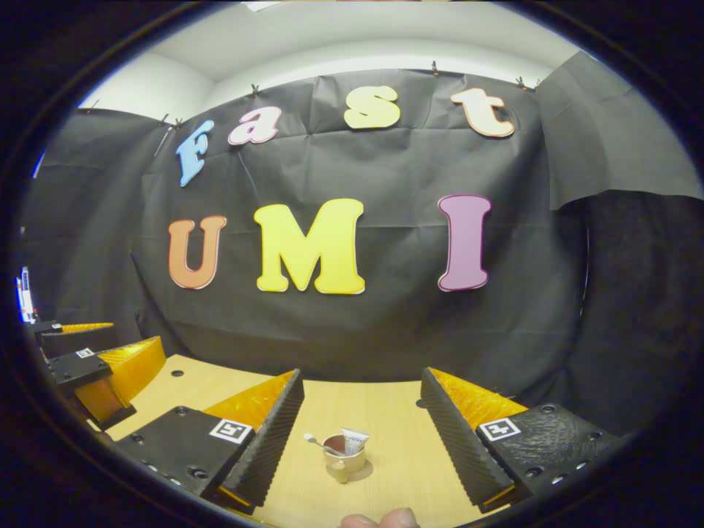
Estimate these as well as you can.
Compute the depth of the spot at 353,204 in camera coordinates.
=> 26.3 inches.
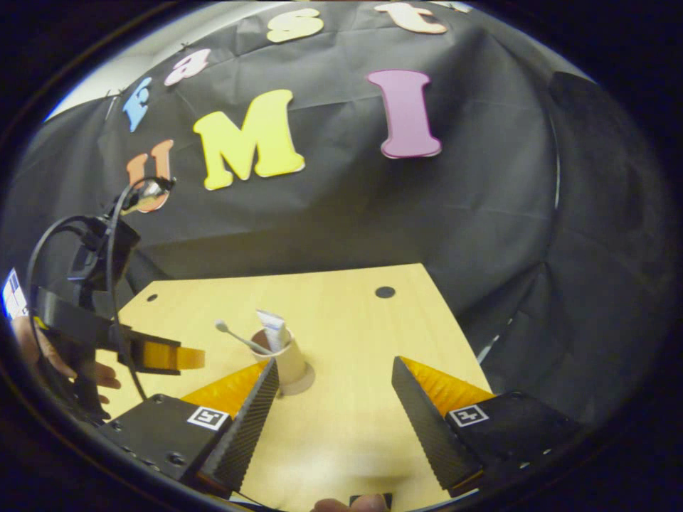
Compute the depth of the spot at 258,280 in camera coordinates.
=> 28.1 inches.
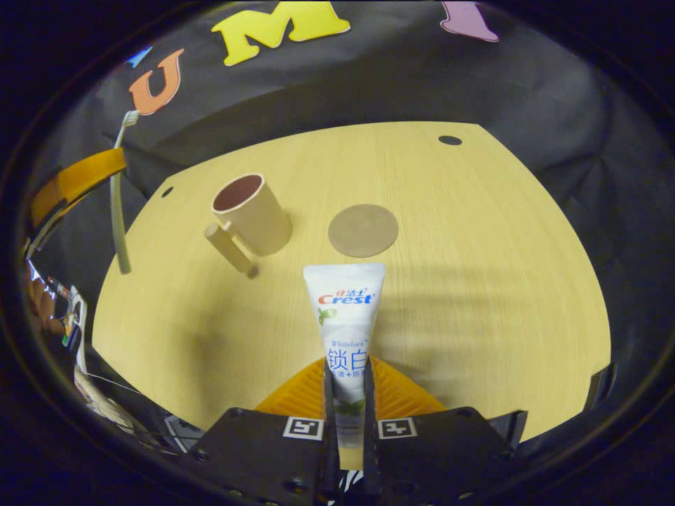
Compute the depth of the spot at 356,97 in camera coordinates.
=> 18.0 inches.
